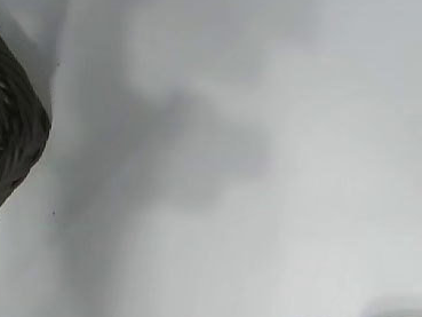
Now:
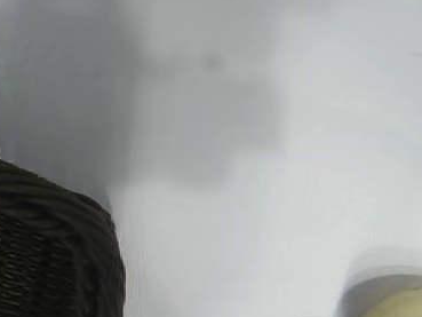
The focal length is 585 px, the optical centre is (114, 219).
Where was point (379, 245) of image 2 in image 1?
[389, 292]
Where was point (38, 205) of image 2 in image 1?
moved
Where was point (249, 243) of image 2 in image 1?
[273, 289]
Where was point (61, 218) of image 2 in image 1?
moved
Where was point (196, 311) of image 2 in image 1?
out of view
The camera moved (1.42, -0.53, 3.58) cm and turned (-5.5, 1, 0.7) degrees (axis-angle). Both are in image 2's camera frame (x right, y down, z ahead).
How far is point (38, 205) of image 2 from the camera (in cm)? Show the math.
In image 1: it moved, so can't triangulate
Depth by eye ≈ 17.0 cm
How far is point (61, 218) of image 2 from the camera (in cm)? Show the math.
In image 1: it moved, so can't triangulate
Depth by eye ≈ 16.8 cm
